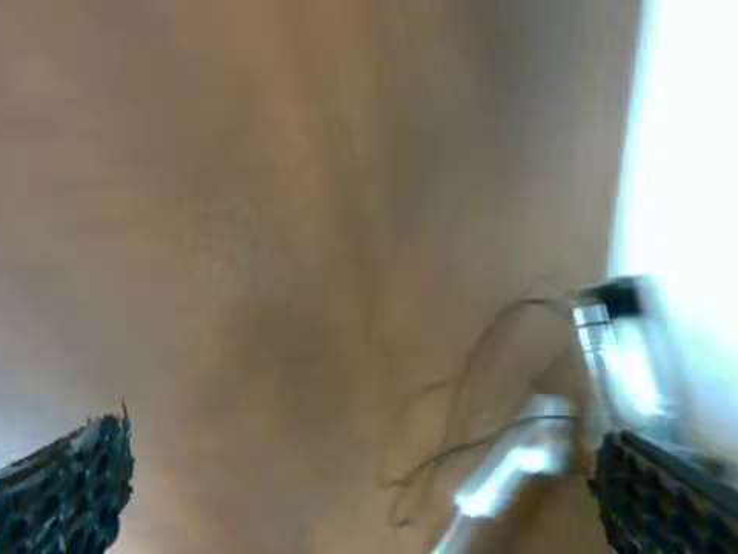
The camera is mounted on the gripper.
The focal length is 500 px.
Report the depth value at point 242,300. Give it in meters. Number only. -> 0.298
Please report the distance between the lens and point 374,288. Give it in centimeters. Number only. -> 38.0
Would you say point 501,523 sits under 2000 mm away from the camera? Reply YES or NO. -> YES
